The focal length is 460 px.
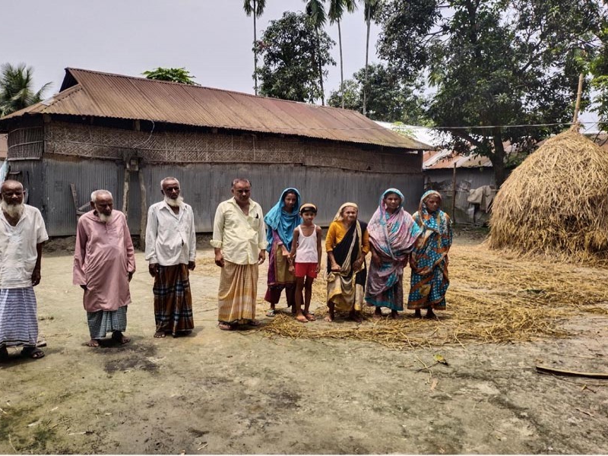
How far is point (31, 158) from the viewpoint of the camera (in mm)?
10059

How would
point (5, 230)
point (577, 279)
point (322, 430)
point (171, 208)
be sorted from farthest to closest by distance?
1. point (577, 279)
2. point (171, 208)
3. point (5, 230)
4. point (322, 430)

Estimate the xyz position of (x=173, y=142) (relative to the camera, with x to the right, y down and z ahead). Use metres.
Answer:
(-3.36, -2.20, 11.63)

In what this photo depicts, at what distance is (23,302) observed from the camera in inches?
147

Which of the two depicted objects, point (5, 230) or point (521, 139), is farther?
point (521, 139)

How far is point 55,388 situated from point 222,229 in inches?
84.4

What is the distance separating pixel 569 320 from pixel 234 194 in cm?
408

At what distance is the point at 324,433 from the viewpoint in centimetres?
264

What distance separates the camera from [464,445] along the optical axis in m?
2.52

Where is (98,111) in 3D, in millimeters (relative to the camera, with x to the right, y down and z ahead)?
(-4683, -2657, 10230)

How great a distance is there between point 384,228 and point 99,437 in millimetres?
3545

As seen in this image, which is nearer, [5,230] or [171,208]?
[5,230]

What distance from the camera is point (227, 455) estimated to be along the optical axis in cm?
240

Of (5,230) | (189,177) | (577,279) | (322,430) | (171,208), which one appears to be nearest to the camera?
(322,430)

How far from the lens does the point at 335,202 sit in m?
15.3

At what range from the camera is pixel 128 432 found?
8.62ft

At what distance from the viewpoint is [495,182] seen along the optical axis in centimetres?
1689

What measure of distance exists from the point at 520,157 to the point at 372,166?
19.3 feet

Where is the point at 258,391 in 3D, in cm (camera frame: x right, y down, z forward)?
(-33, 116, 324)

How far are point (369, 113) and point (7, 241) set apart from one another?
25.1 m

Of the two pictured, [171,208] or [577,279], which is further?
[577,279]

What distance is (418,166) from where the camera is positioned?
18.2 m

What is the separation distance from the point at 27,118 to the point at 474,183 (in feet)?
54.1
